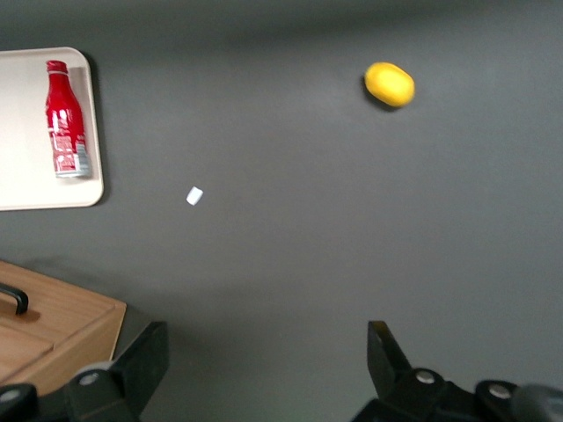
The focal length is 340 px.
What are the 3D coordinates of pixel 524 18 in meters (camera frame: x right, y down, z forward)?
(0.385, -0.312, 0.542)

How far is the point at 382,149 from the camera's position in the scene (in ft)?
1.88

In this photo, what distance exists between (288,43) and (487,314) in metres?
0.59

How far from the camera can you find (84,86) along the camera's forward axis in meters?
0.58

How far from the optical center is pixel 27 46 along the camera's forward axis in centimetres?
57.7

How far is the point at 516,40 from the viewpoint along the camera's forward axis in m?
0.55

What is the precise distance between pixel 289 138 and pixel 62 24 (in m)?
0.43

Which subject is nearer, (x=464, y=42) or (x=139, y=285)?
(x=464, y=42)

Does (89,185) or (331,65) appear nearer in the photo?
(331,65)

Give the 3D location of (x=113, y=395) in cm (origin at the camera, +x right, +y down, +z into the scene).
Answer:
(-5.0, 5.3, 9.7)

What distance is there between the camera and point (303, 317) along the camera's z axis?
2.014ft

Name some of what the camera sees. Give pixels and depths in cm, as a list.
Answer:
- red coke bottle (66,121): 55.1 cm
- tray (26,141): 59.5 cm

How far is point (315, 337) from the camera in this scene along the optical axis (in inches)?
24.31

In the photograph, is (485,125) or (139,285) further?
(139,285)

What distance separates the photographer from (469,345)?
0.61 metres

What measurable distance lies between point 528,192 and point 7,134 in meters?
0.91

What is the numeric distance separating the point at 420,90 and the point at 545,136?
0.23 m

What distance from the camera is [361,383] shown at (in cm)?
62.6
